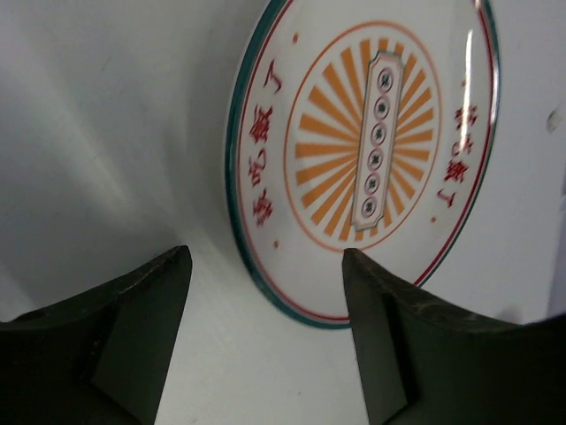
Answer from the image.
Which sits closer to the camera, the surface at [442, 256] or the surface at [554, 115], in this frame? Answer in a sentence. When the surface at [442, 256] and the surface at [554, 115] are compared by distance to the camera, the closer is the surface at [442, 256].
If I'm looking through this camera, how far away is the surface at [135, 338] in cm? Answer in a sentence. In camera coordinates, the surface at [135, 338] has a depth of 9.4 centimeters.
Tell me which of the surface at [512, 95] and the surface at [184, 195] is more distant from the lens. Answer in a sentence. Looking at the surface at [512, 95] and the surface at [184, 195], the one further back is the surface at [512, 95].
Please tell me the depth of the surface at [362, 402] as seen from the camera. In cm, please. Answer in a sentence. The camera sees the surface at [362, 402] at a depth of 27.0 centimeters.
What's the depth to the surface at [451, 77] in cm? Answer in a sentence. The surface at [451, 77] lies at roughly 20.8 centimeters from the camera.
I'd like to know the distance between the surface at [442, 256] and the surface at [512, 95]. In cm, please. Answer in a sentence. A straight line from the surface at [442, 256] to the surface at [512, 95] would be 15.0 centimeters long.
